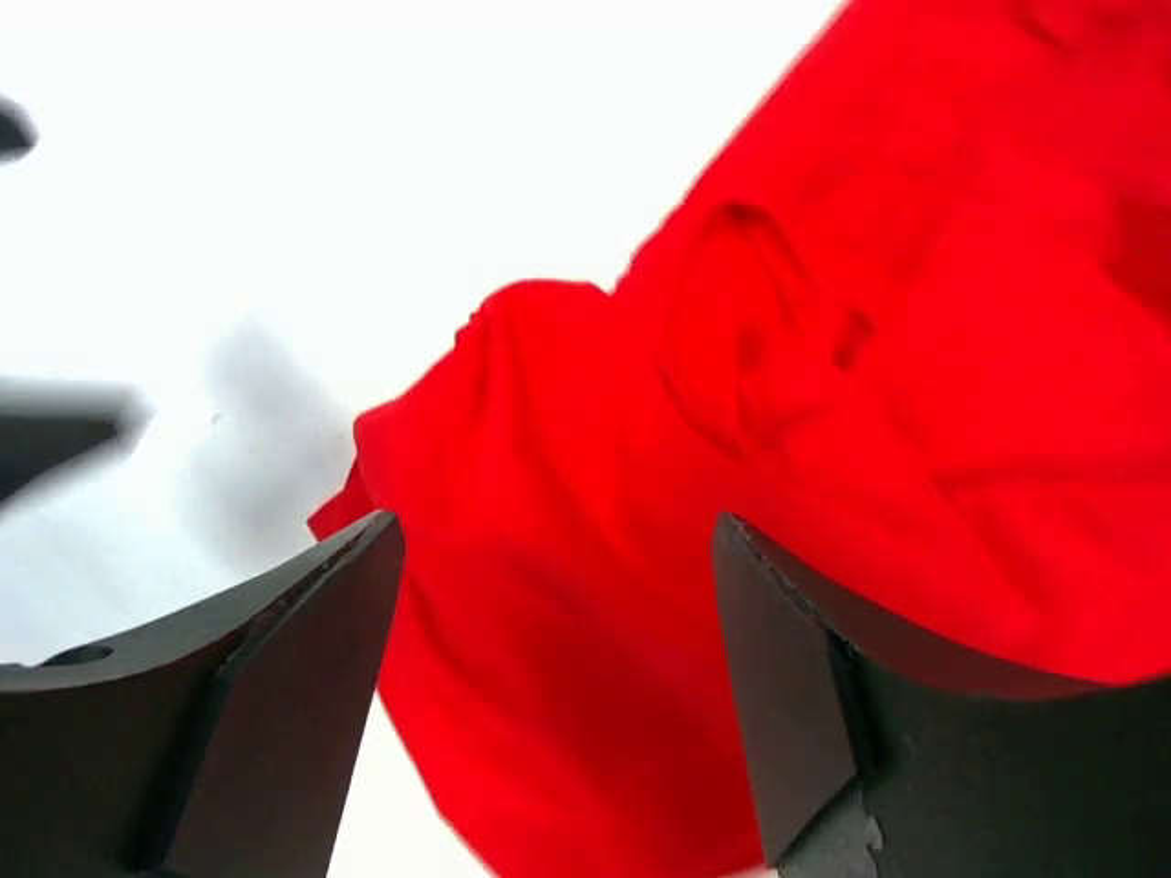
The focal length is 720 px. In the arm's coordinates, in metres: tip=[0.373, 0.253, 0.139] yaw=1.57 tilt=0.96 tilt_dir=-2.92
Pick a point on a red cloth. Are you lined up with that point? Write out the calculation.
Red cloth: pixel (888, 342)
Going straight down, the gripper lands at: (654, 510)
Gap right in the picture ≈ 0.074 m
Gap up in the picture ≈ 0.054 m
Picture right, in the arm's axes = (cos(yaw), sin(yaw)) = (cos(1.57), sin(1.57)) = (0.001, 1.000)
Picture up, in the arm's axes = (-sin(yaw), cos(yaw)) = (-1.000, 0.001)
Move = gap right × picture right + gap up × picture up = 0.074 × (0.001, 1.000) + 0.054 × (-1.000, 0.001) = (-0.054, 0.074) m
New position = tip + move = (0.373, 0.253) + (-0.054, 0.074) = (0.319, 0.327) m
Length of the move = √((-0.054)² + 0.074²) = 0.092 m
Lined up (within 0.02 m)? 0.092 ≥ 0.02, so no
